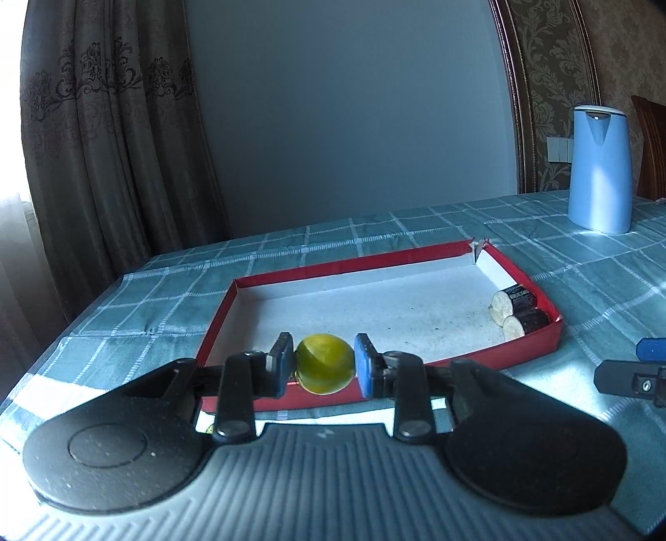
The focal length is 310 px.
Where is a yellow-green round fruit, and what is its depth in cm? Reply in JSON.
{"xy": [325, 368], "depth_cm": 13.7}
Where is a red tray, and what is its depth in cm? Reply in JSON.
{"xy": [537, 346], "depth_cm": 20.5}
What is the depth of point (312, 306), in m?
0.356
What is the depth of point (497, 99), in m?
0.895
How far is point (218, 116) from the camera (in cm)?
118.5
